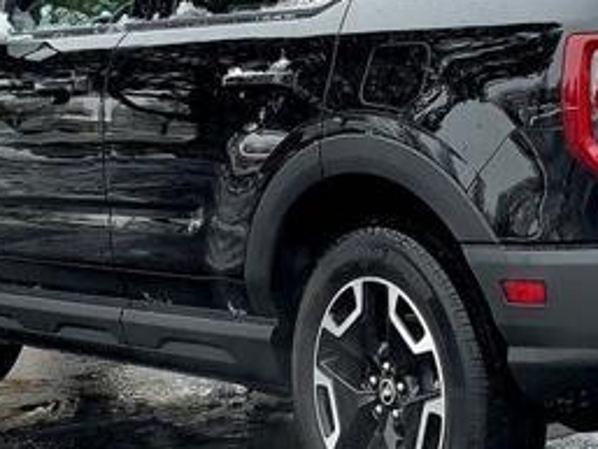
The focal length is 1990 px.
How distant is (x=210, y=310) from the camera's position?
224 inches

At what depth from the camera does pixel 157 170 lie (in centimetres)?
578

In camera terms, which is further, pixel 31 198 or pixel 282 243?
pixel 31 198

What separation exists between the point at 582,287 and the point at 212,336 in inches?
56.3

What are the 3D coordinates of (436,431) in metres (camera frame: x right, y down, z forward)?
(0.34, 0.52, 5.02)

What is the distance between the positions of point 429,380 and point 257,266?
658 millimetres

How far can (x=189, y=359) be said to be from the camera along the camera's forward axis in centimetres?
576

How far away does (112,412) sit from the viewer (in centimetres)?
727

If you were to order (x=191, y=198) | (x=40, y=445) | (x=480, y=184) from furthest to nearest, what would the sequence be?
(x=40, y=445) > (x=191, y=198) > (x=480, y=184)

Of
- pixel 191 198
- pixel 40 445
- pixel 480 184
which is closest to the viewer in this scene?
pixel 480 184

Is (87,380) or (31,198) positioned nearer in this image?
(31,198)

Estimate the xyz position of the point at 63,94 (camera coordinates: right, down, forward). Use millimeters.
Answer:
(-718, -400, 6178)

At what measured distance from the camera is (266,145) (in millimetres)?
5343

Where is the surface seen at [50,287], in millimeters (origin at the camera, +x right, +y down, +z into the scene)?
(-782, 197, 6394)

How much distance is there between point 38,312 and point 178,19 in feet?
3.70

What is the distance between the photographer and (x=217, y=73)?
18.2 ft

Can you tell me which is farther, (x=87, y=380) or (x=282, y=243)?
(x=87, y=380)

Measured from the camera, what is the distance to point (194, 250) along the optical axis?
5.68 metres

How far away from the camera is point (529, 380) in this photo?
4667 mm

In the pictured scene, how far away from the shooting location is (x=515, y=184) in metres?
4.61

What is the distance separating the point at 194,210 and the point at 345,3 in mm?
821

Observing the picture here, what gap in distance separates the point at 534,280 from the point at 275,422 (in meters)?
2.49

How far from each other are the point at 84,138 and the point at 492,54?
179 centimetres
